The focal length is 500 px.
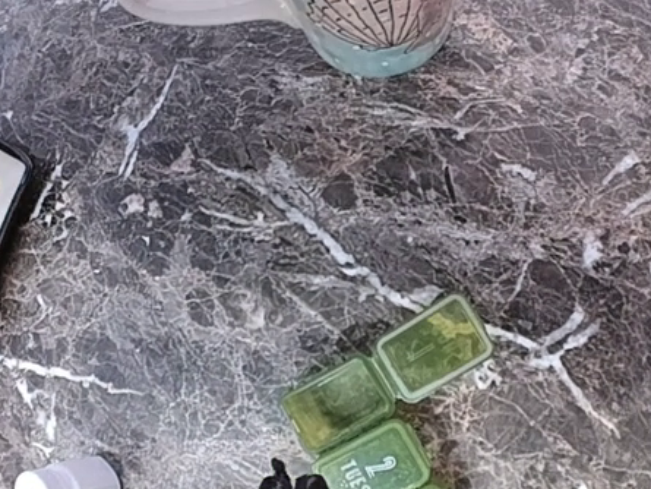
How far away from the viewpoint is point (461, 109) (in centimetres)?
21.9

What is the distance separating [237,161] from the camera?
24.1cm

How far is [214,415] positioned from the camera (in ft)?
0.719

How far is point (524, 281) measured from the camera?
7.83 inches

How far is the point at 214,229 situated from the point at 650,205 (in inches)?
7.99

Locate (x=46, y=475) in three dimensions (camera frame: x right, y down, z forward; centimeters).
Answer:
(-12.4, 10.5, 18.6)

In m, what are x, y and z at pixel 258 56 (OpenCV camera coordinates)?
(-0.035, -0.099, 0.250)

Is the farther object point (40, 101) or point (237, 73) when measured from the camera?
point (40, 101)

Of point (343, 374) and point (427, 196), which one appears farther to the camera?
point (427, 196)

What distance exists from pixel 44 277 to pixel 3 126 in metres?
0.124

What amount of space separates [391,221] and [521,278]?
0.201 feet

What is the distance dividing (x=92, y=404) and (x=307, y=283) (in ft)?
0.438

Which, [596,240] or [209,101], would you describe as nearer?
[596,240]

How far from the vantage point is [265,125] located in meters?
0.241

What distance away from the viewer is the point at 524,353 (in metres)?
0.193

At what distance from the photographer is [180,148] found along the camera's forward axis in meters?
0.250

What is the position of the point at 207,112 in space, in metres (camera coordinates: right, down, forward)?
(-0.061, -0.069, 0.251)

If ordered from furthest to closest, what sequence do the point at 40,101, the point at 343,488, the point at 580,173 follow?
the point at 40,101, the point at 580,173, the point at 343,488

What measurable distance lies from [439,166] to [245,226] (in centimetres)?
9.4

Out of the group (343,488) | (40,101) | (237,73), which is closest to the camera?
(343,488)

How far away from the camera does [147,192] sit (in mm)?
251

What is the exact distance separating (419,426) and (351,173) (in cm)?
11.5

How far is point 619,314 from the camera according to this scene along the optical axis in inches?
7.32
